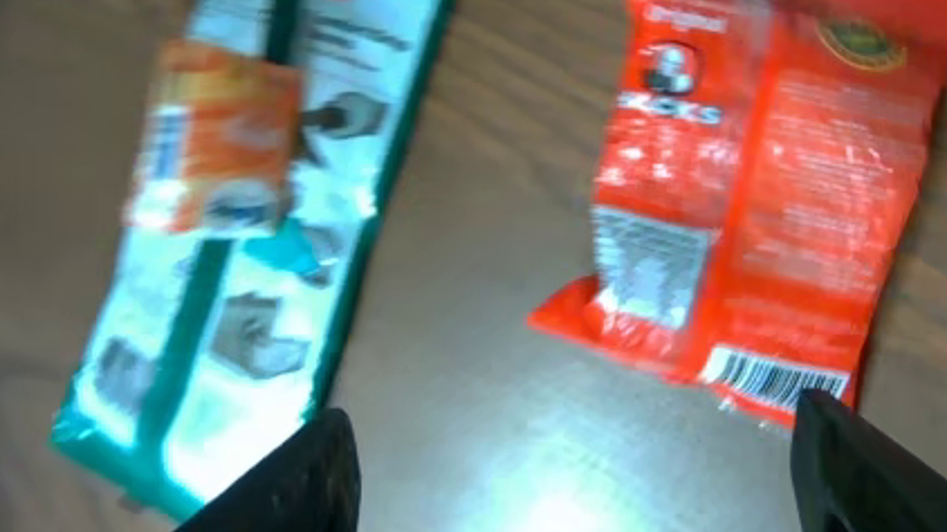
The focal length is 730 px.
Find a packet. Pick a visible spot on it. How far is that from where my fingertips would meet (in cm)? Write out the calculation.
Where the fingertips would meet: at (555, 464), depth ≈ 9.5 cm
Packet: at (791, 63), depth ≈ 21.8 cm
Ahead = object depth - fingertip depth = 21.8 - 9.5 = 12.3 cm
Right of the fingertips ≈ 7.0 cm
Down from the fingertips ≈ -7.4 cm
Total distance = sqrt(ahead^2 + right^2 + down^2) = sqrt(12.3^2 + 7.0^2 + (-7.4)^2) = 16.0 cm
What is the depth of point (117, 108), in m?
0.371
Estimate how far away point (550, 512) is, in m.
0.274
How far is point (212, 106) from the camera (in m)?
0.274
